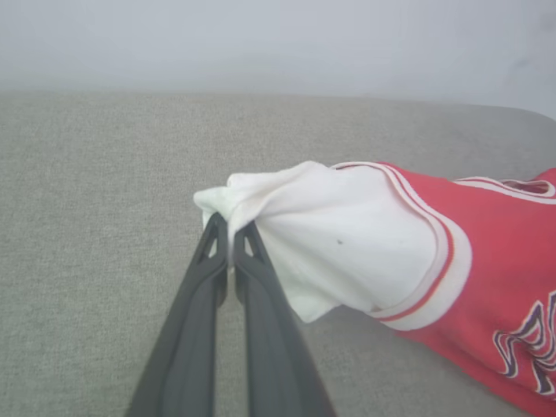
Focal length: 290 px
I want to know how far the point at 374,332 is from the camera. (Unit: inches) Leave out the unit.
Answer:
8.7
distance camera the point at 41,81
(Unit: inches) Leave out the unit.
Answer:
16.2
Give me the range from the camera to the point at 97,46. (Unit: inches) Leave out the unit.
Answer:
15.6
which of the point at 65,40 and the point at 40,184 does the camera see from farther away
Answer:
point at 65,40
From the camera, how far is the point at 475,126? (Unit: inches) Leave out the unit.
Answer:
17.5
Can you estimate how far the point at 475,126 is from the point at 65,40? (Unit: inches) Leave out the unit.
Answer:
24.9
